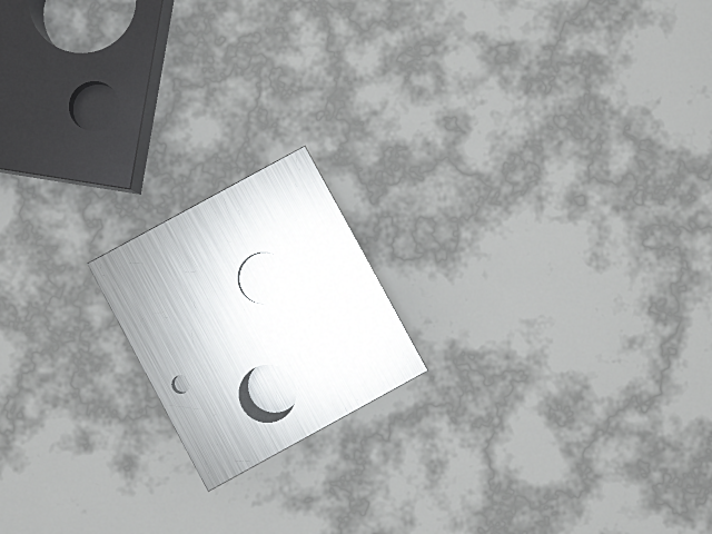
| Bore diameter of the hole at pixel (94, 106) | 2.0 cm |
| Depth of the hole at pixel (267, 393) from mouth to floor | 2.5 cm |
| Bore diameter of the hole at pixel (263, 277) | 1.9 cm |
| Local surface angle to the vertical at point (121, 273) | 90° |
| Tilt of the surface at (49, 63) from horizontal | 0° |
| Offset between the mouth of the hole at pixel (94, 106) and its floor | 0.5 cm |
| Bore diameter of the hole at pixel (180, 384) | 0.7 cm |
